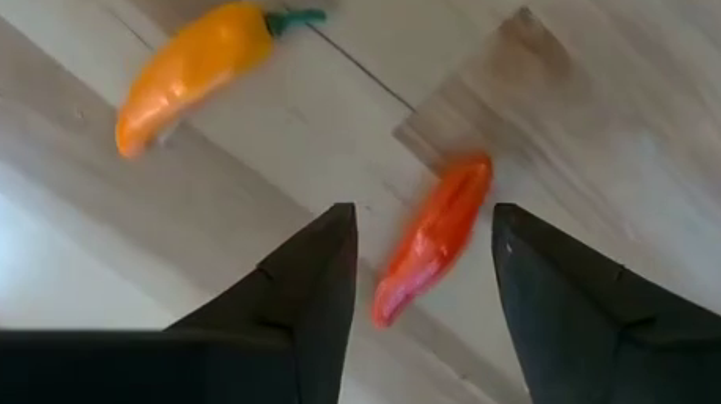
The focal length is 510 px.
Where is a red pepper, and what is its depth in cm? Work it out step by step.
Pixel: (438, 231)
Edges: (410, 226), (456, 255)
Span in the image = √((456 − 410)² + (255 − 226)²) = 54 px
Real span ≈ 1.4 cm
Distance = focal length × real span / span in the image = 510 × 1.4 / 54 = 13.2 cm
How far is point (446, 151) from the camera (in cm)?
12.7
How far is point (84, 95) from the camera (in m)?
0.127
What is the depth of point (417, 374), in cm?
15.4
